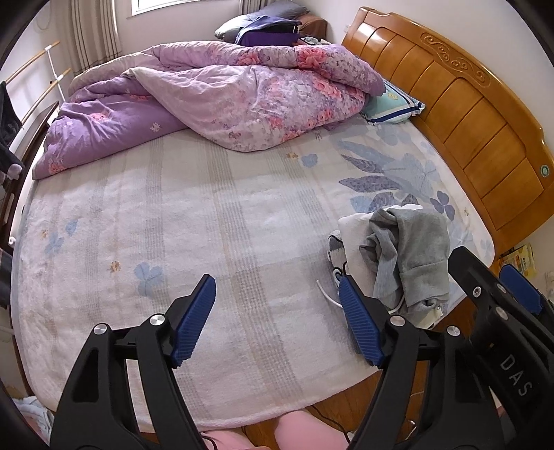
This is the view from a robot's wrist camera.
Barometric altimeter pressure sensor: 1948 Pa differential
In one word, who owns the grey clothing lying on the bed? Unknown
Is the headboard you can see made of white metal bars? No, the headboard is brown and looks like carved wood with padded panels.
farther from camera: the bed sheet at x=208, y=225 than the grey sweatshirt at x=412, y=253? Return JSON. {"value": true}
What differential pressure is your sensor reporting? 1948 Pa
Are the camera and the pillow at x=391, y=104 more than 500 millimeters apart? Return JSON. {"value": true}
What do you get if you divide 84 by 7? Dividing 84 by 7 gives 12.
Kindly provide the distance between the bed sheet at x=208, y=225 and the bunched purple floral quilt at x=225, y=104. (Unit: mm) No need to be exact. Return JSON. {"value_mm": 409}
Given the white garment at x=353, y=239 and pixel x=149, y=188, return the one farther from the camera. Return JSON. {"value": "pixel x=149, y=188"}
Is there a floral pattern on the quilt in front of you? Yes, it has flowers.
